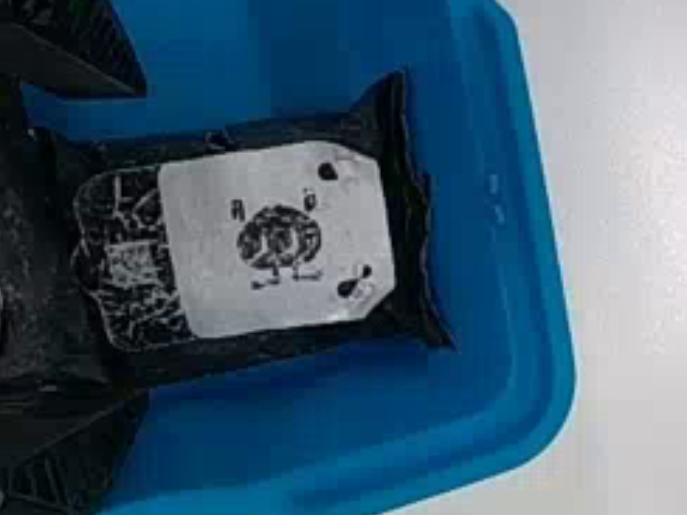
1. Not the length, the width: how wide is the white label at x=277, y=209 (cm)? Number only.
6.6
